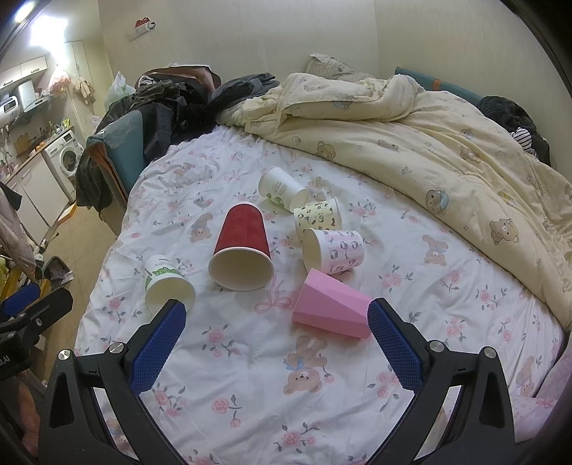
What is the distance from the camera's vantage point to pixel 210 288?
0.313 meters

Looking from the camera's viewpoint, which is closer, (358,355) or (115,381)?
(115,381)

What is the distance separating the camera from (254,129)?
0.662 metres

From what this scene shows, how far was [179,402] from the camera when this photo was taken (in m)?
0.191

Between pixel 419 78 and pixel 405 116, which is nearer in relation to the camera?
pixel 405 116

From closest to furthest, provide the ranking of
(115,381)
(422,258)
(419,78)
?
1. (115,381)
2. (422,258)
3. (419,78)

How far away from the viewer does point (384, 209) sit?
1.231 feet

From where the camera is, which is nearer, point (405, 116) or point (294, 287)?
point (294, 287)

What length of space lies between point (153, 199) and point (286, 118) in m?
0.416

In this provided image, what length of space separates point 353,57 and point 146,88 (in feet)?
4.722

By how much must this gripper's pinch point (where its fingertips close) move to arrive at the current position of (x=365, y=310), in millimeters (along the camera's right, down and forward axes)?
(96, 43, 91)

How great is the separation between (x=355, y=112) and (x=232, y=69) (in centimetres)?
124.6

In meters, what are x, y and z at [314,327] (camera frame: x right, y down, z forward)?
(0.046, 0.112, 0.258)

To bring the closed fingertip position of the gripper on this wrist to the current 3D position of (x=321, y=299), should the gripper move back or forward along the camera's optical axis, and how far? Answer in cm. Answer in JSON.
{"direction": "forward", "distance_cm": 9.7}

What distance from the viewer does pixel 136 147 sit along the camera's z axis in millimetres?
561

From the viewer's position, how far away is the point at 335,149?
471mm

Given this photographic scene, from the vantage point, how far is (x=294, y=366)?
8.90 inches

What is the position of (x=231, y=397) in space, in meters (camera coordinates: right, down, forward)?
(-0.053, 0.184, 0.201)

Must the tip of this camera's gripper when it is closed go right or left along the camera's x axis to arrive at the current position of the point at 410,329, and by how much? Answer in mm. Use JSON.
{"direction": "right", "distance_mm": 54}

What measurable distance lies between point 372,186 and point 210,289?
1.215ft

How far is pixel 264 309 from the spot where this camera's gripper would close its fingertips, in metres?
0.166

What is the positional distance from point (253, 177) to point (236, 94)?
606mm

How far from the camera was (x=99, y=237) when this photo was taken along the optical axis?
120.1cm

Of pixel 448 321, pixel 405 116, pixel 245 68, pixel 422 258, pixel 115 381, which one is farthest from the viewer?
pixel 245 68

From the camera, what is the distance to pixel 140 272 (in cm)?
33.0

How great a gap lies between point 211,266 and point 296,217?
0.147 meters

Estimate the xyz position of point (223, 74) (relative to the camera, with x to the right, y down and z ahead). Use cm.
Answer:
(-38.0, -115.6, 121.2)
